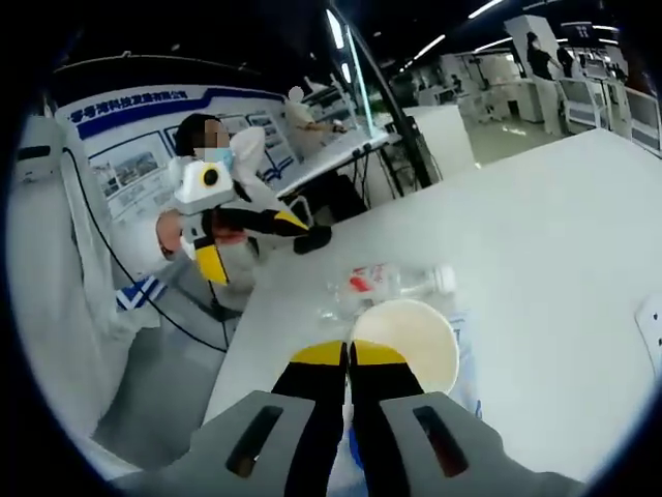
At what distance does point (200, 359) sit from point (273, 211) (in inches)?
11.89

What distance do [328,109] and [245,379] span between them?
15.961 feet

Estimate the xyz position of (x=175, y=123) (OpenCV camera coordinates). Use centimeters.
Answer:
(-177.7, -125.3, 156.5)

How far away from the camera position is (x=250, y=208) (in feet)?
0.894

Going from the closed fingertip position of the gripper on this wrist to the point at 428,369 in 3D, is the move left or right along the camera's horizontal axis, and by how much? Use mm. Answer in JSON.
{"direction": "right", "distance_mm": 41}

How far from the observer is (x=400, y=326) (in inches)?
4.57

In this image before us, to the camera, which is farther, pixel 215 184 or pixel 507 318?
pixel 215 184

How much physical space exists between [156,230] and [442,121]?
1891 millimetres

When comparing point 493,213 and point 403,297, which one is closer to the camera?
point 403,297

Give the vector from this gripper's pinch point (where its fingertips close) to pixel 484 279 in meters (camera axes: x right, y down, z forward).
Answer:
(0.156, -0.011, 0.088)

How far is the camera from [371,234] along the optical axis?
0.418 m

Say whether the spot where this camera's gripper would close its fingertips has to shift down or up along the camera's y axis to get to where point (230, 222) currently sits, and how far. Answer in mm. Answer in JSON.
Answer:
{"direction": "up", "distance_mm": 83}

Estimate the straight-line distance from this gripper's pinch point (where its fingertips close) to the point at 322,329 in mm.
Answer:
168

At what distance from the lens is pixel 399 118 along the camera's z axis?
493 millimetres

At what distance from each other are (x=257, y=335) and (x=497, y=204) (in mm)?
463

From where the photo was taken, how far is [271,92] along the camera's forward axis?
12.111ft

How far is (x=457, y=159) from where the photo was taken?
1621 millimetres

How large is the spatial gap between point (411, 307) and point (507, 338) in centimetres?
13.0

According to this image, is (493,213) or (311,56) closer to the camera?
(493,213)

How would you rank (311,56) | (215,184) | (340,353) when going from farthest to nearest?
(311,56) > (215,184) > (340,353)

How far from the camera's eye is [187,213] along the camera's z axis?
226 mm

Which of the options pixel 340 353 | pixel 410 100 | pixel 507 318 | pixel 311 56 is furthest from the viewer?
pixel 410 100

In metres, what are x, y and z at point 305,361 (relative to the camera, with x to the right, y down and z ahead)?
(-0.016, 0.052, 0.083)

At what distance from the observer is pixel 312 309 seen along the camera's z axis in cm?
32.2

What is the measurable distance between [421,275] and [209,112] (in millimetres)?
3111

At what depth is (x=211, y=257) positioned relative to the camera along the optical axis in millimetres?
185

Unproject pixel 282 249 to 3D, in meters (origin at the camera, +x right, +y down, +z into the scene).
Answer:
(-0.158, 0.020, 0.571)
